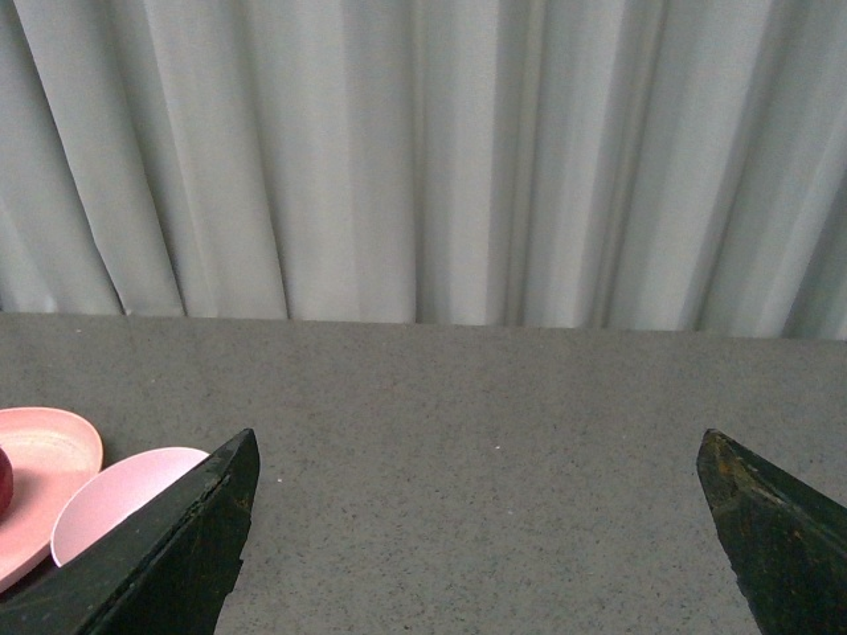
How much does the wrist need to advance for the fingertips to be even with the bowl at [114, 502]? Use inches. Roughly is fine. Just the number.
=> 9
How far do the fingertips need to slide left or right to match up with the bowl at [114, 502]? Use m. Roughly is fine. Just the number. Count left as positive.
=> 0.26
